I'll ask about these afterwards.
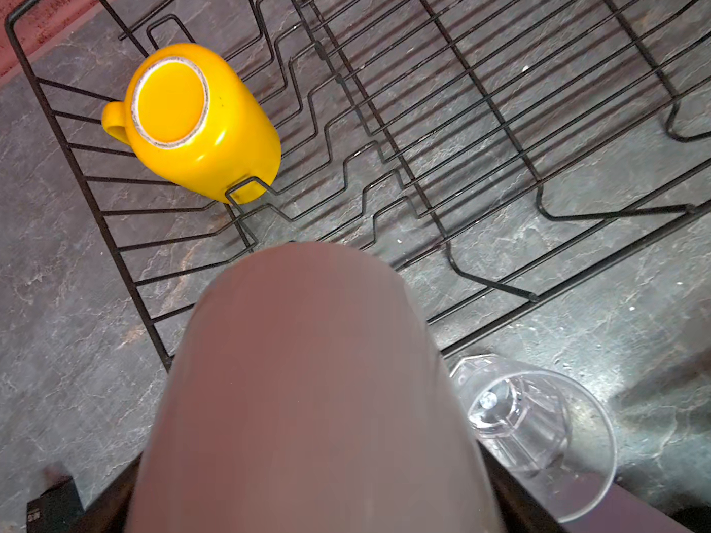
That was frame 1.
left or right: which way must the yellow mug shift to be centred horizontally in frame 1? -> Right.
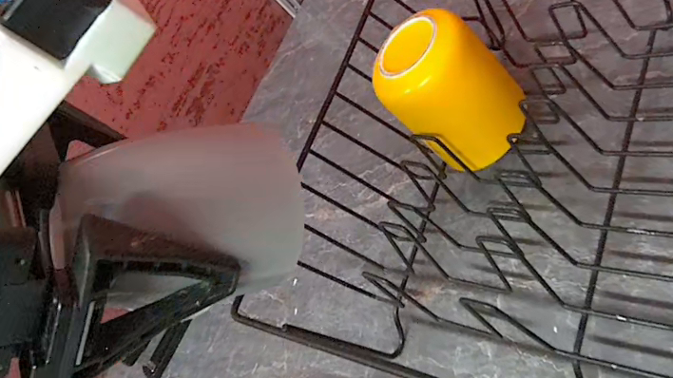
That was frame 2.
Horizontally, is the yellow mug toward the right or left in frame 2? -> Right.
